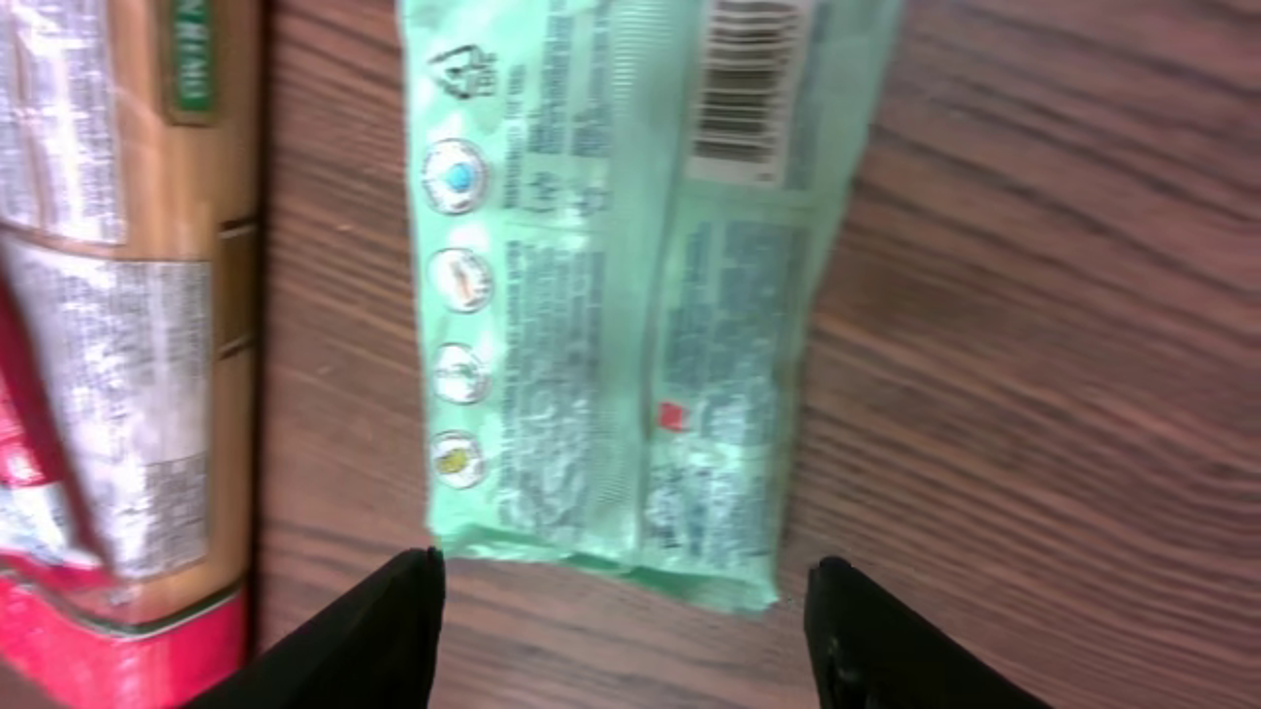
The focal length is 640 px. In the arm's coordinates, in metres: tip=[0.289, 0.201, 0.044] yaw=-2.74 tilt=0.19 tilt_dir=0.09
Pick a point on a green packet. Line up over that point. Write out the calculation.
Green packet: pixel (613, 318)
Spot straight below the gripper: (664, 439)
Offset right in the picture ~ -0.011 m
Offset up in the picture ~ 0.026 m
Picture right, in the arm's axes = (cos(yaw), sin(yaw)) = (cos(-2.74), sin(-2.74)) = (-0.920, -0.391)
Picture up, in the arm's axes = (-sin(yaw), cos(yaw)) = (0.391, -0.920)
Move = offset right * picture right + offset up * picture up = -0.011 * (-0.920, -0.391) + 0.026 * (0.391, -0.920) = (0.020, -0.020) m
Goal = tip + move = (0.289, 0.201) + (0.020, -0.020) = (0.309, 0.181) m
Distance to move = sqrt(0.020**2 + (-0.020)**2) = 0.028 m
Already lined up (within 0.02 m)? 0.028 >= 0.02, so no
